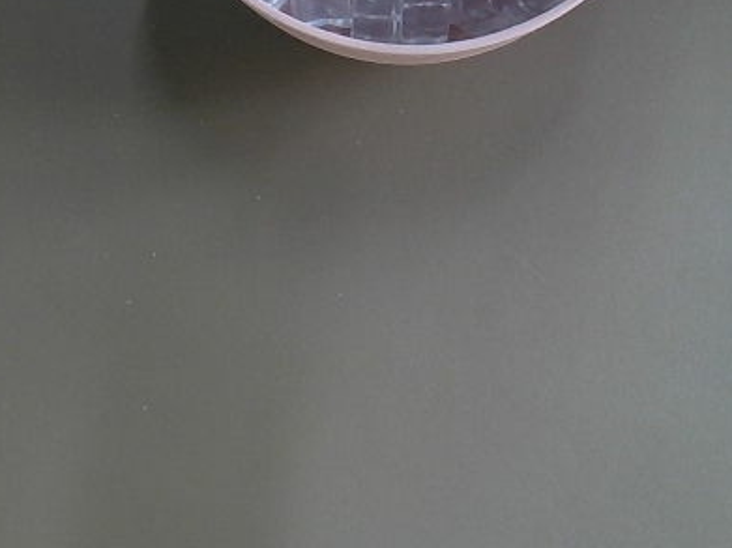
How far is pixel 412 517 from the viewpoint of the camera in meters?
0.390

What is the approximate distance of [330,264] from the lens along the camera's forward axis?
1.303 feet

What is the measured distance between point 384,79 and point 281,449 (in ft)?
0.581

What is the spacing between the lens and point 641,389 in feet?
1.294

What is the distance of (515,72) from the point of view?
0.403m

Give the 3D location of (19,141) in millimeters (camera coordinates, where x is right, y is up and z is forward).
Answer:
(-162, 62, 400)

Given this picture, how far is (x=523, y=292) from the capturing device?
0.397m

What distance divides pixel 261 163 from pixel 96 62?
9.1 centimetres

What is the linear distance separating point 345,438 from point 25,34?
241 millimetres

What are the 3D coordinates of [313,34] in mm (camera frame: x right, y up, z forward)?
(-19, 85, 307)

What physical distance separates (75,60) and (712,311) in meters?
0.315

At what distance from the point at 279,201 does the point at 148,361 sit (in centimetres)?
9.5

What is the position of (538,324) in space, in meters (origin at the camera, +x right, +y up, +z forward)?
(0.078, -0.023, 0.396)

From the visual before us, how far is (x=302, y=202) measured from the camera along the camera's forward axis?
1.309ft

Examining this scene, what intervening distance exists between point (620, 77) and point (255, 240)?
0.184m

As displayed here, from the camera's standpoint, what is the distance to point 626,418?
1.291 ft

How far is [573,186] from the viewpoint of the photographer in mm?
400

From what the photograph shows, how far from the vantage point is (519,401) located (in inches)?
15.50
